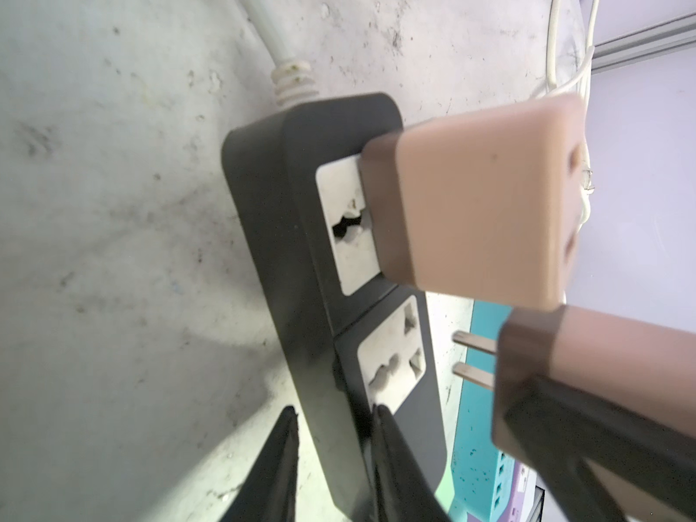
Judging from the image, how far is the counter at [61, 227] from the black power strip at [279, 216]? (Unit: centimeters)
4.7 cm
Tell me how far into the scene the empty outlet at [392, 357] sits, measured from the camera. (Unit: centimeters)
10.3 cm
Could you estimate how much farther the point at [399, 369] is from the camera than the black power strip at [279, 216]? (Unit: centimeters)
3.2 cm
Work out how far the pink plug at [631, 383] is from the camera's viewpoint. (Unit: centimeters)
6.5 cm
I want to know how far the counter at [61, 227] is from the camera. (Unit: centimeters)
6.1 cm
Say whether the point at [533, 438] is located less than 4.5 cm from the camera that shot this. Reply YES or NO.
NO
